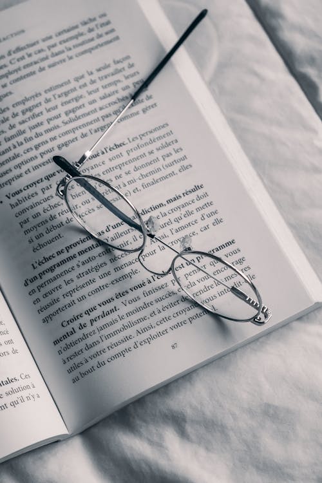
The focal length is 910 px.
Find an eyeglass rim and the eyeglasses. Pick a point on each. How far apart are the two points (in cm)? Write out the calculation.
Eyeglass rim: at (227, 265), depth ≈ 45.5 cm
Eyeglasses: at (133, 234), depth ≈ 47.5 cm
Gap across the image ≈ 5.0 cm
Depth gap = 47.5 - 45.5 = 2.0 cm
Total distance = √(gap across the image² + depth gap²) = √(5.0² + 2.0²) = 5.4 cm
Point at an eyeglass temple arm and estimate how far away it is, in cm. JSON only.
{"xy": [137, 93], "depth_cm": 49.7}
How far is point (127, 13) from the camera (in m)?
0.512
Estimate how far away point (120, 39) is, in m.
0.509
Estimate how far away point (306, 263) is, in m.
0.478
